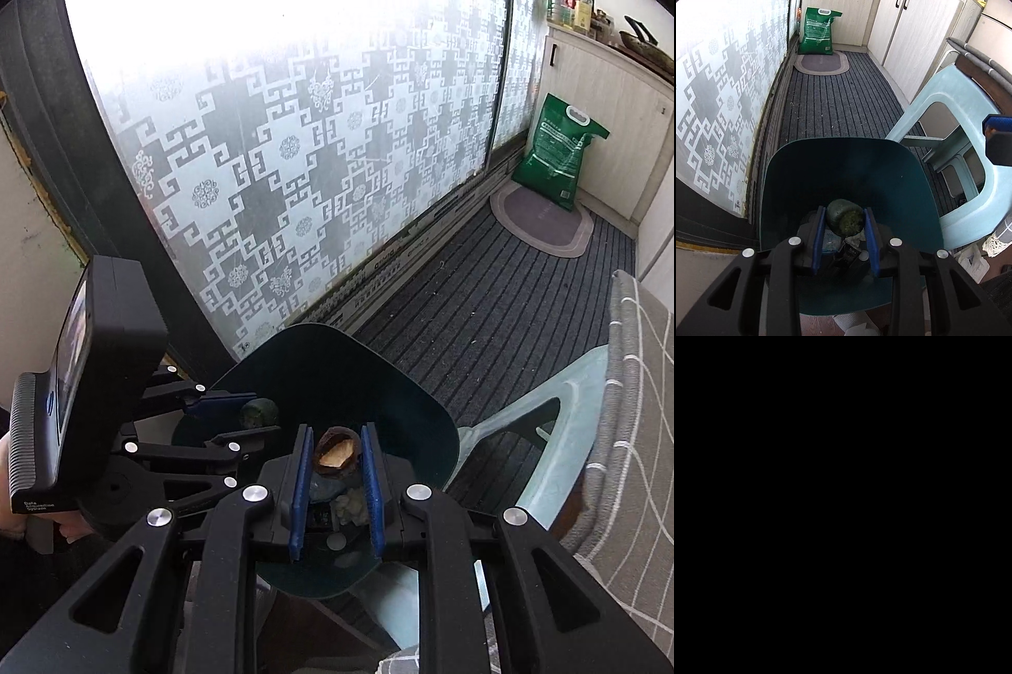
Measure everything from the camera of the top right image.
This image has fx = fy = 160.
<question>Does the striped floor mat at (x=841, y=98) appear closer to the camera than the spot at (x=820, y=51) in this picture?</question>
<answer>yes</answer>
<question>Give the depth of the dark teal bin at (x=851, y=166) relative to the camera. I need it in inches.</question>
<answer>11.1 inches</answer>
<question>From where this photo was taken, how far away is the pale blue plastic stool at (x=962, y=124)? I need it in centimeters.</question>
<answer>17.0 centimeters</answer>
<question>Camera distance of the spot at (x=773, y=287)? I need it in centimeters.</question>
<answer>4.5 centimeters</answer>
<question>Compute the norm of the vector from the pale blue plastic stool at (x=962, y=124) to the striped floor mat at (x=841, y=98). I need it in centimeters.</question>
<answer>64.3 centimeters</answer>
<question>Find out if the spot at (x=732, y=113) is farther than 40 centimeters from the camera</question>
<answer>no</answer>
